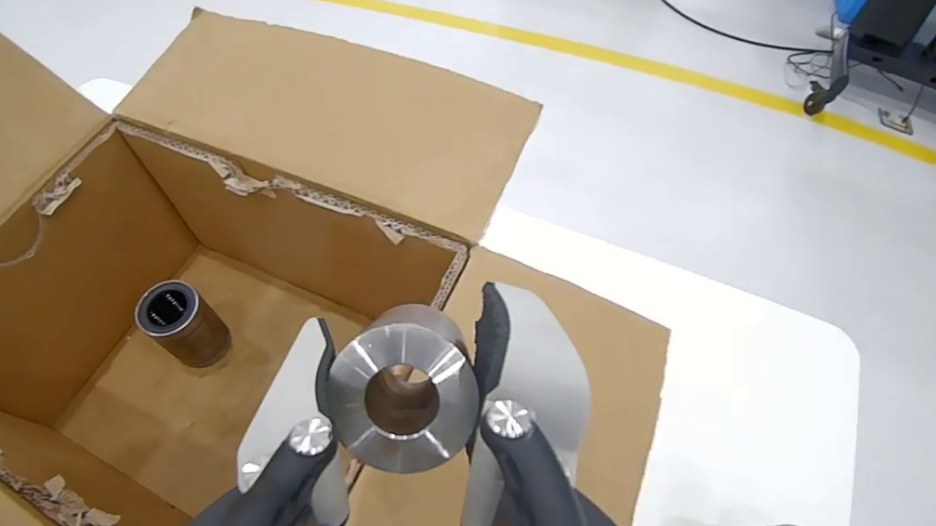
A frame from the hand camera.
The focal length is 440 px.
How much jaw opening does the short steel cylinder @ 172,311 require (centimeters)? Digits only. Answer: 4.9
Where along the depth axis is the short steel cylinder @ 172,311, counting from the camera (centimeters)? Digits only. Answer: 37.4
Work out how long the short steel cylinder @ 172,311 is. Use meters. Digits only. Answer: 0.081
